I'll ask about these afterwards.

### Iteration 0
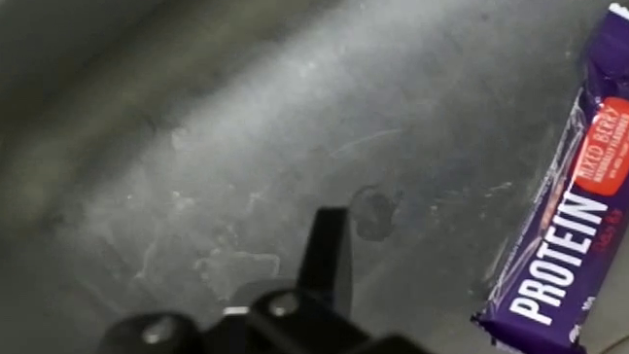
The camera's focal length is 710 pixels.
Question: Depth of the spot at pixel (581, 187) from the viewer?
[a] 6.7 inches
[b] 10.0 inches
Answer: b


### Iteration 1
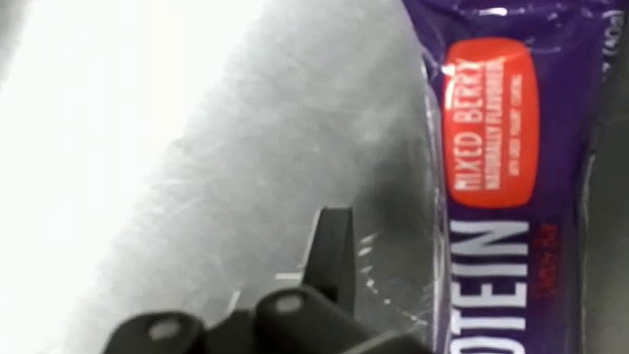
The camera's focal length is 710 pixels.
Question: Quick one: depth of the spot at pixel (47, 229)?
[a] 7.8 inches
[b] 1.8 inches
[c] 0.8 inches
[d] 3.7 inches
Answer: a

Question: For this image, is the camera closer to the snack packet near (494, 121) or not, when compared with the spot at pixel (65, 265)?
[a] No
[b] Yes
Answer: b


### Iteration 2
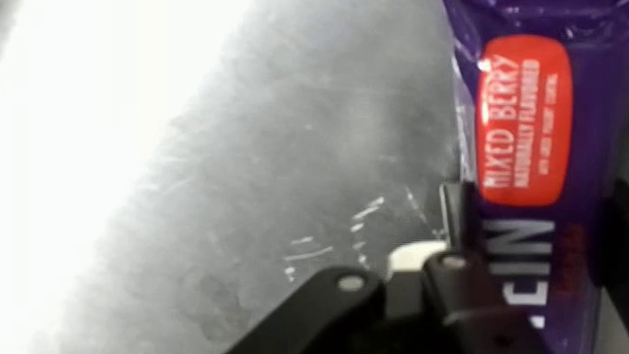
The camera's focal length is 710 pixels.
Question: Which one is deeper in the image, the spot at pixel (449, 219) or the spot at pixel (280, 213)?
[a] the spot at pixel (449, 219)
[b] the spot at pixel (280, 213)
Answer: b

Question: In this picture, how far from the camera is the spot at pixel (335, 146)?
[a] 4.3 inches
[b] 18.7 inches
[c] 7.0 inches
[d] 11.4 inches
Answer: c


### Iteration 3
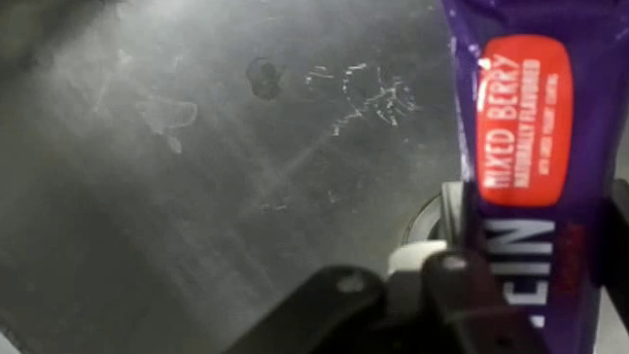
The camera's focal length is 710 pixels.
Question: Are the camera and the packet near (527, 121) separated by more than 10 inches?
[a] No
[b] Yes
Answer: a

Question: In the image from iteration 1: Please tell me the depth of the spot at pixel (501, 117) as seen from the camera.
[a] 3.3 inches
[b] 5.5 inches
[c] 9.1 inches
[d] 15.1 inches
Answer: b

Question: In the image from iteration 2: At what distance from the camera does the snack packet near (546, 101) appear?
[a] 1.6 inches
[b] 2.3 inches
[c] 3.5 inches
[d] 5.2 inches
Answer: d

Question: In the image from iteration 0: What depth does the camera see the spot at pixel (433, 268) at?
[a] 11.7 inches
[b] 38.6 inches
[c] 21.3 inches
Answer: a

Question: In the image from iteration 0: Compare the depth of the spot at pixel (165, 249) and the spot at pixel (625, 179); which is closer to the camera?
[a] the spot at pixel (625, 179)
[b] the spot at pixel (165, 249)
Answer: a

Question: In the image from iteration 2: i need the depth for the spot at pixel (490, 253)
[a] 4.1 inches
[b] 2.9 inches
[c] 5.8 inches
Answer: c

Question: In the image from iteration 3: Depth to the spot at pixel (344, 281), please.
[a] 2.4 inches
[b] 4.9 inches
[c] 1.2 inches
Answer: b

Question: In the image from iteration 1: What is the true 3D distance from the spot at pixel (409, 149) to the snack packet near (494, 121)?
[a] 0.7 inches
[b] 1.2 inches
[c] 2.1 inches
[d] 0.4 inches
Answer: b

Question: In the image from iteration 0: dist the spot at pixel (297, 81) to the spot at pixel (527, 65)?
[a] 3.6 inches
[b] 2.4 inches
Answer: a

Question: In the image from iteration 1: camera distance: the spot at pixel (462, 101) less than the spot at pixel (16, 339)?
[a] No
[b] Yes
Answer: b

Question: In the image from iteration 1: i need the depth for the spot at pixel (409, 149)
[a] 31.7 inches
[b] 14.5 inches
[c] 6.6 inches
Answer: c

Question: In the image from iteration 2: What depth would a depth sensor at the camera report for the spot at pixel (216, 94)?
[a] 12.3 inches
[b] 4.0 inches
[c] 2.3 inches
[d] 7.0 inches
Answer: d

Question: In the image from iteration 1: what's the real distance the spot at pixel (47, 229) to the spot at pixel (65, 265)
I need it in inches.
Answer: 0.4 inches

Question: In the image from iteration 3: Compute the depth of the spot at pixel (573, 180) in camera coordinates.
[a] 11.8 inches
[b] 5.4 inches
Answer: b

